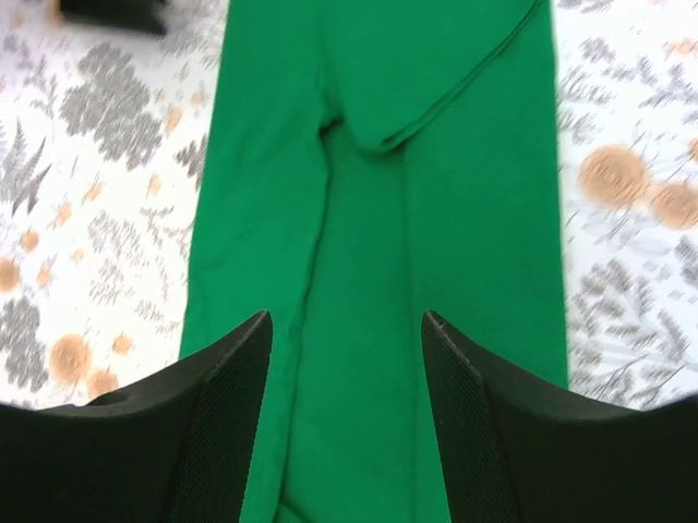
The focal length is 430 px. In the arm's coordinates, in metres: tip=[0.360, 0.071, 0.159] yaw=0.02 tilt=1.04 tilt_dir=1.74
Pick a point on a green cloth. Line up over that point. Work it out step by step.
Green cloth: pixel (378, 190)
Going straight down, the gripper lands at: (399, 325)
Gap right in the picture ≈ -0.013 m
Gap up in the picture ≈ 0.093 m
Picture right, in the arm's axes = (cos(yaw), sin(yaw)) = (cos(0.02), sin(0.02)) = (1.000, 0.020)
Picture up, in the arm's axes = (-sin(yaw), cos(yaw)) = (-0.020, 1.000)
Move = gap right × picture right + gap up × picture up = -0.013 × (1.000, 0.020) + 0.093 × (-0.020, 1.000) = (-0.015, 0.093) m
Target = tip + move = (0.360, 0.071) + (-0.015, 0.093) = (0.345, 0.164) m
Length of the move = √((-0.015)² + 0.093²) = 0.094 m
Already lined up (within 0.02 m)? 0.094 ≥ 0.02, so no
